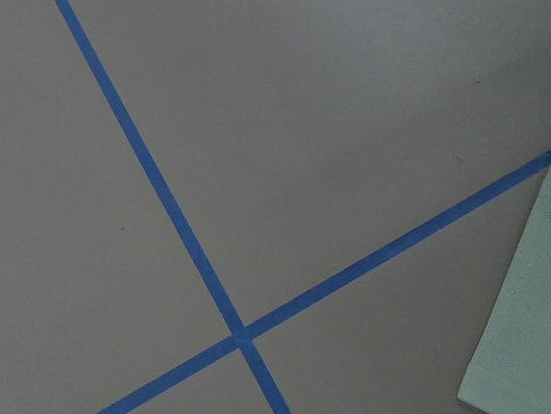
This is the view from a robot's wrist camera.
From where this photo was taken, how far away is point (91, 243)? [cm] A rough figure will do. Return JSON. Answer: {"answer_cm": 41}
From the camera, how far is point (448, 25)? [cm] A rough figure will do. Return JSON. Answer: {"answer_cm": 47}
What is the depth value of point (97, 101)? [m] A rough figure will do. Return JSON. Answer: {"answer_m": 0.45}
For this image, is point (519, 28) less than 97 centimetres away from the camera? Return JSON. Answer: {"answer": true}
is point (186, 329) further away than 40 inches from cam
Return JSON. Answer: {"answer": false}
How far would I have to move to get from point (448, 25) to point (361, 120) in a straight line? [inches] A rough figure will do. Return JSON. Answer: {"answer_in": 5}
